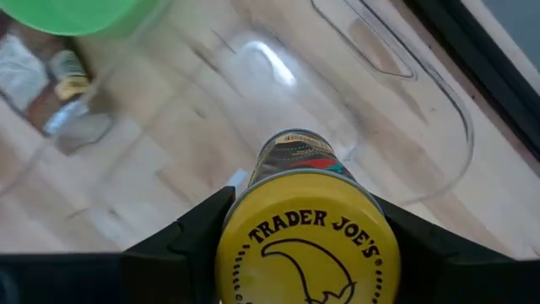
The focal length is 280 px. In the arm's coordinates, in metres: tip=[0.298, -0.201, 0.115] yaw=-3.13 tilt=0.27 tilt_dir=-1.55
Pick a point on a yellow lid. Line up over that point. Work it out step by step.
Yellow lid: pixel (308, 248)
Going straight down, the gripper lands at: (296, 199)
Gap right in the image ≈ -0.001 m
Gap up in the image ≈ 0.000 m
Image right, in the arm's axes = (cos(yaw), sin(yaw)) = (cos(-3.13), sin(-3.13)) = (-1.000, -0.012)
Image up, in the arm's axes = (-sin(yaw), cos(yaw)) = (0.012, -1.000)
Move = gap right × image right + gap up × image up = -0.001 × (-1.000, -0.012) + 0.000 × (0.012, -1.000) = (0.001, 0.000) m
Goal = tip + move = (0.298, -0.201) + (0.001, 0.000) = (0.299, -0.201) m
Distance to move = √(0.001² + 0.000²) = 0.001 m
Lined up before the move (within 0.02 m)? 0.001 < 0.02, so yes
